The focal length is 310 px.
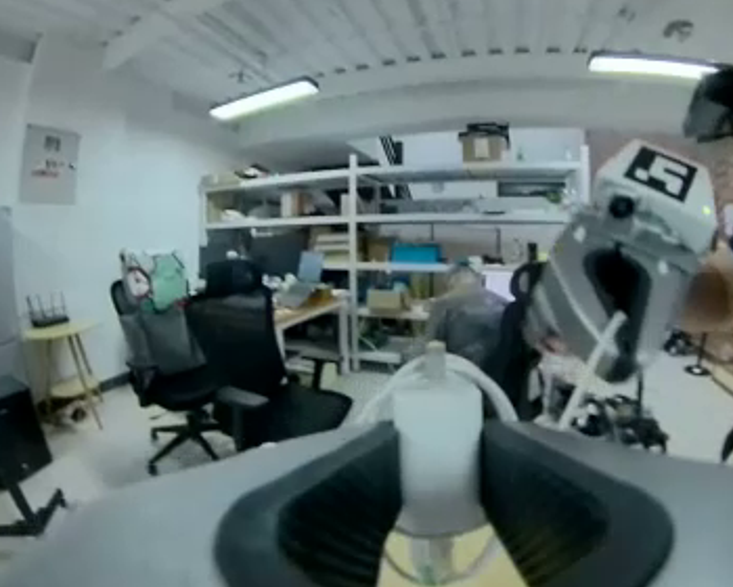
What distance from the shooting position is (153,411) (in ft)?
7.12

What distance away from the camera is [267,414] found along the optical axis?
4.759 feet

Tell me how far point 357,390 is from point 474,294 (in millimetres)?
1459

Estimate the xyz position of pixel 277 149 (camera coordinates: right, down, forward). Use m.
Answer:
(-1.194, -1.823, 3.852)

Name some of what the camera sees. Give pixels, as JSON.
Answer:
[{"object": "charger", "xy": [440, 445]}]

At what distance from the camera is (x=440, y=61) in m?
2.29

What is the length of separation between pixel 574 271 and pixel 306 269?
2.38 m

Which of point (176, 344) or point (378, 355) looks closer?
point (176, 344)

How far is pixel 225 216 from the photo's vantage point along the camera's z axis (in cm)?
338.4

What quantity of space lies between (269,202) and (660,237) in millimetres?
4236

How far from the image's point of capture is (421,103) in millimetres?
2744

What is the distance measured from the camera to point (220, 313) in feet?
4.79

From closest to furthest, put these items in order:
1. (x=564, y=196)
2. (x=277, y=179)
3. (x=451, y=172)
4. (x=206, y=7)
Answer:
(x=206, y=7) < (x=564, y=196) < (x=451, y=172) < (x=277, y=179)

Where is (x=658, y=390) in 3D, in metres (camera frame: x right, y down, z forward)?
(2.365, 0.880, 1.897)

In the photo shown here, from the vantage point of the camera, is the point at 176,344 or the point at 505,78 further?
the point at 505,78

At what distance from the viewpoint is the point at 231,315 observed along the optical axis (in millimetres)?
1510

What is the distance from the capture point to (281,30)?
1.99 m

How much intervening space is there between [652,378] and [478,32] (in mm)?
3312
